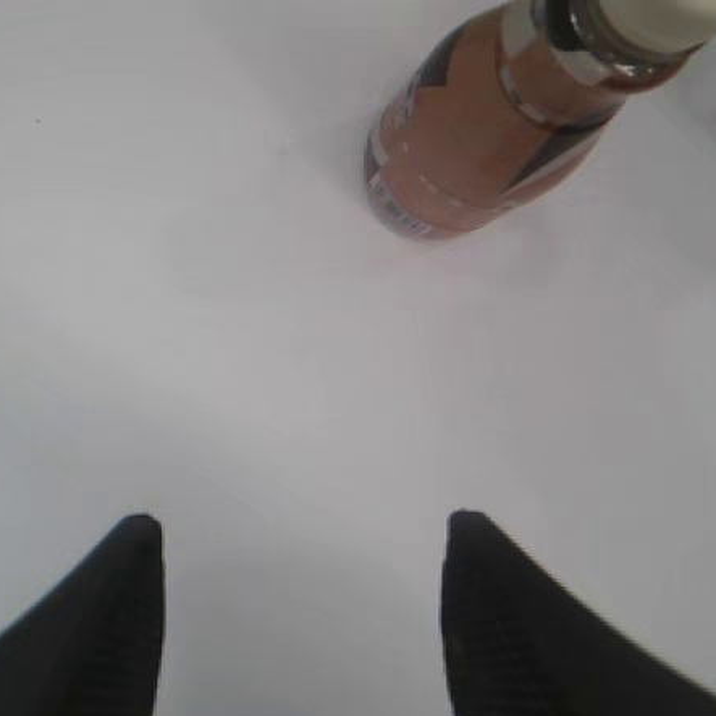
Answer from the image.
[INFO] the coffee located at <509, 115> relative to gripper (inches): 2.1 right, 2.3 up and 4.6 forward
